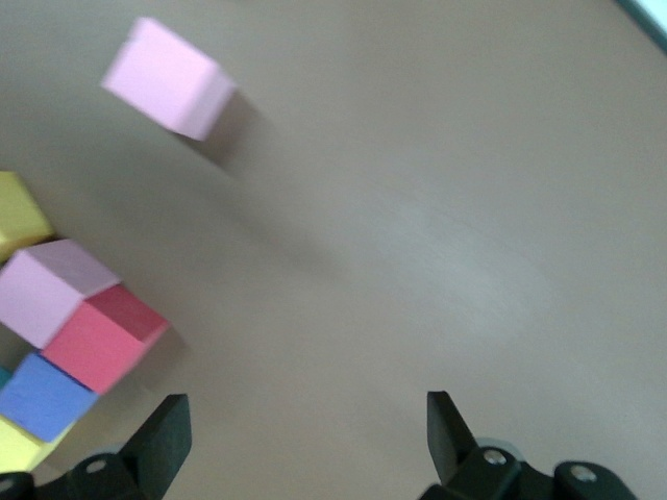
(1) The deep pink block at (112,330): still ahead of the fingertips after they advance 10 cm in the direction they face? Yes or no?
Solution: Yes
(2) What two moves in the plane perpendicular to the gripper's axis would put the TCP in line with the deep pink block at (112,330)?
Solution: 17.0 cm to the left, 2.4 cm down
